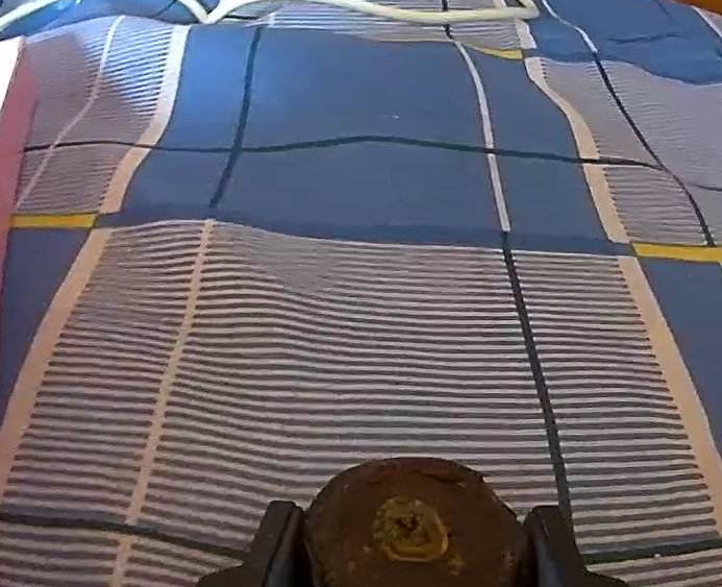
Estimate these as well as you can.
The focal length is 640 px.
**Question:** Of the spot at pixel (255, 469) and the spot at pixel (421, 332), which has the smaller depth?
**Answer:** The spot at pixel (255, 469)

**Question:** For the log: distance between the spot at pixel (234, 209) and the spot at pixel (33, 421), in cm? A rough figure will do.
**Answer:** 10 cm

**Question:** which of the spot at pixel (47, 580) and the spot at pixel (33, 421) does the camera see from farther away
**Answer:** The spot at pixel (33, 421)

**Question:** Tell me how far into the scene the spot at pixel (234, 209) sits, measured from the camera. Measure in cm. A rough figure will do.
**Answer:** 20 cm

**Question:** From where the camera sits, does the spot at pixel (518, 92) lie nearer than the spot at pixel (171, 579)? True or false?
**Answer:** False

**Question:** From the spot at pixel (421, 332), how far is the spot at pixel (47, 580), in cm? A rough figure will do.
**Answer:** 11 cm

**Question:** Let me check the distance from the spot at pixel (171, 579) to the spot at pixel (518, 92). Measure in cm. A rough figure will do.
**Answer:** 23 cm

